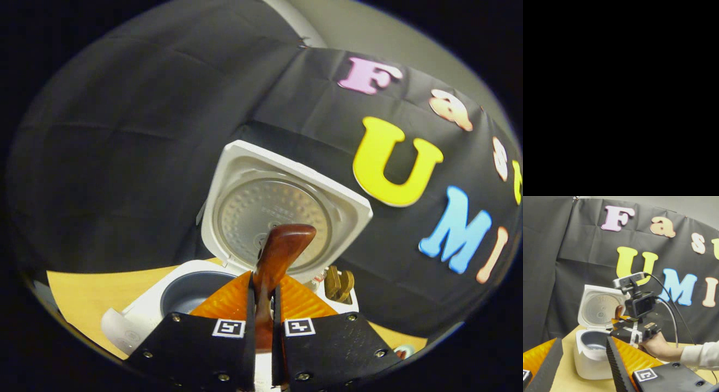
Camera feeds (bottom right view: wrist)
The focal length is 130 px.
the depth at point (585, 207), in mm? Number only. 996
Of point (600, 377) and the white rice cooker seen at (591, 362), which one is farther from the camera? point (600, 377)
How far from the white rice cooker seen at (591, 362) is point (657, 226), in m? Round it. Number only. 1.27
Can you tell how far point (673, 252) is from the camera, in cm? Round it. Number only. 106
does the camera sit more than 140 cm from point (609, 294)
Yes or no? no
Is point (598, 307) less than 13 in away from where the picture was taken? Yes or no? no
